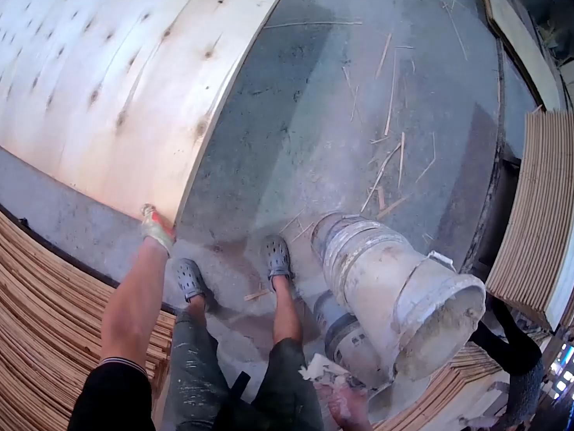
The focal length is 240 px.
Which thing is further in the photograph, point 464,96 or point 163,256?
point 464,96

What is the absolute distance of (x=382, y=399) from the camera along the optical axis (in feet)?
2.31

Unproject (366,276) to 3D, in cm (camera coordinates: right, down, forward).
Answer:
(21.6, 16.5, 61.0)

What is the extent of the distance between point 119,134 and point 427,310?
2.807 feet

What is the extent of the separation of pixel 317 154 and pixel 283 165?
16.3 cm

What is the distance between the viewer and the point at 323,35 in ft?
3.05

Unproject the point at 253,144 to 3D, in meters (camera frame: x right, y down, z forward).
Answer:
(-0.143, -0.307, 0.993)

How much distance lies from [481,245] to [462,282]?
4.587 feet

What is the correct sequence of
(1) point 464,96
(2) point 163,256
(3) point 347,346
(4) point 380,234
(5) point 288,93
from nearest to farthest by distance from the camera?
(2) point 163,256 → (4) point 380,234 → (3) point 347,346 → (5) point 288,93 → (1) point 464,96

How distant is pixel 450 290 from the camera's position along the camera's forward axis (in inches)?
14.75

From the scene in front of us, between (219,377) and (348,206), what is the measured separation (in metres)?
0.92

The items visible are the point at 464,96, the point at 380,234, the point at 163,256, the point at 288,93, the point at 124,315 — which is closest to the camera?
the point at 124,315

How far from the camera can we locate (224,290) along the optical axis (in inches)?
43.98

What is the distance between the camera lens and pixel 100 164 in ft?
1.71

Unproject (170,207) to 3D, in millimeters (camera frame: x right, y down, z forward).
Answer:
(-316, -21, 593)

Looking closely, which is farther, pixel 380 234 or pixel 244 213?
pixel 244 213

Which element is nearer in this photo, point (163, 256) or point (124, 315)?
point (124, 315)

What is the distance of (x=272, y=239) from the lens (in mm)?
1052

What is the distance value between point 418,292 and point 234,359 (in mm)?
1170

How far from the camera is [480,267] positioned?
129.3cm

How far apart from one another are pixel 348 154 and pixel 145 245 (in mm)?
948

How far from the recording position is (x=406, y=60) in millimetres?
1024

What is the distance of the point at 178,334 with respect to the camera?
566 millimetres
